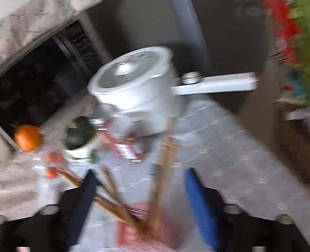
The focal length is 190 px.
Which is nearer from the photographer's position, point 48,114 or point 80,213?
point 80,213

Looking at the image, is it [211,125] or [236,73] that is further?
[236,73]

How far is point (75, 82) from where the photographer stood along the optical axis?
2.042 feet

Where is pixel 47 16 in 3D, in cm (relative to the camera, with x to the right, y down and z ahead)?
(-33.0, -34.5, 44.9)

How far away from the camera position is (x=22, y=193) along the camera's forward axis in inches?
23.22

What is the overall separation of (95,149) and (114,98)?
153 mm

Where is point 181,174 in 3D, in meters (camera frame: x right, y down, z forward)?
(0.060, 0.109, 0.413)

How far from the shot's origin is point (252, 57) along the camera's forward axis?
2.835ft

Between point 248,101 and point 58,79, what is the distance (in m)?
0.893

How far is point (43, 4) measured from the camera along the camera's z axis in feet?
1.397

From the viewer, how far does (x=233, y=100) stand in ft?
2.627

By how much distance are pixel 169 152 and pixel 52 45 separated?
54.4 cm

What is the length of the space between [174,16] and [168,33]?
8.0cm

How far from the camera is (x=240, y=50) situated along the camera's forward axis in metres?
0.746

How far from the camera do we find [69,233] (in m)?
0.067

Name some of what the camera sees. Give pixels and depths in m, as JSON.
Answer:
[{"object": "holder", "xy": [145, 236], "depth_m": 0.252}]

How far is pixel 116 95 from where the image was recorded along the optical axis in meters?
0.427

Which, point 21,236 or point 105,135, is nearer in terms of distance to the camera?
point 21,236
